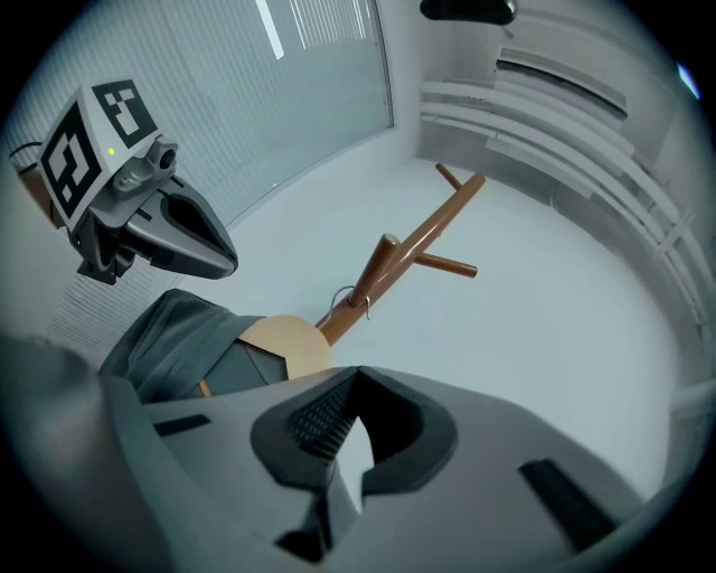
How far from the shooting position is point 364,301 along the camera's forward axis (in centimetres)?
18.9

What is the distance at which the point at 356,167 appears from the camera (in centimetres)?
84.9

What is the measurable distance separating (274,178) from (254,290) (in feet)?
1.67

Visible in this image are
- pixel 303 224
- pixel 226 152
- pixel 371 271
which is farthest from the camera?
pixel 303 224

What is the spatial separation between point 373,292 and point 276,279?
632mm

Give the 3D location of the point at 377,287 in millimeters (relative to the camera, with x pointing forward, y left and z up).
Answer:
(201, -22, -3)

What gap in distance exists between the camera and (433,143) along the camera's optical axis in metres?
1.04

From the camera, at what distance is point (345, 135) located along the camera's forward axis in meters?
0.73

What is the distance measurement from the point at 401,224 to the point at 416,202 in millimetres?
208

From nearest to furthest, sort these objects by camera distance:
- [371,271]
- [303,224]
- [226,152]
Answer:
[371,271]
[226,152]
[303,224]

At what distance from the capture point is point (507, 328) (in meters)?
0.45

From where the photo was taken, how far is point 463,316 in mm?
504

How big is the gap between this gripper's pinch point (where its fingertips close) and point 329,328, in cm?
8.5

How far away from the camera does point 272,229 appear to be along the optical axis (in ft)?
2.27

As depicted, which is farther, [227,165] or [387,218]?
[387,218]

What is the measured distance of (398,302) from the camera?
567 mm

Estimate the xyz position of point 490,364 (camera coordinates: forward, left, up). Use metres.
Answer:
(0.412, -0.403, -0.244)

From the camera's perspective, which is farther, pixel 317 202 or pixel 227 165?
pixel 317 202

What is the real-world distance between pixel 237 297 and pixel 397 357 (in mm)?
718

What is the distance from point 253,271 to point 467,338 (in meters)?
0.89

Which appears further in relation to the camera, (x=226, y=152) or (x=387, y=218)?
(x=387, y=218)

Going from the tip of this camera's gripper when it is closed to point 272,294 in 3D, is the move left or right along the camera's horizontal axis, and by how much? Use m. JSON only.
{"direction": "left", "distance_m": 0.358}

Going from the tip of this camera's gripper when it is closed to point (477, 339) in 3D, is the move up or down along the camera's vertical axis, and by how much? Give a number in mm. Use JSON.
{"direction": "down", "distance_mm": 122}

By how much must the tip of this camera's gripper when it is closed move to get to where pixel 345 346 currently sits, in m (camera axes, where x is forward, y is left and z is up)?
(0.420, 0.037, -0.146)

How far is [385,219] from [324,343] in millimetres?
748

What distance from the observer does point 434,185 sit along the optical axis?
0.90 metres

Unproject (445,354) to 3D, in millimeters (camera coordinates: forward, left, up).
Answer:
(459, -264, -211)
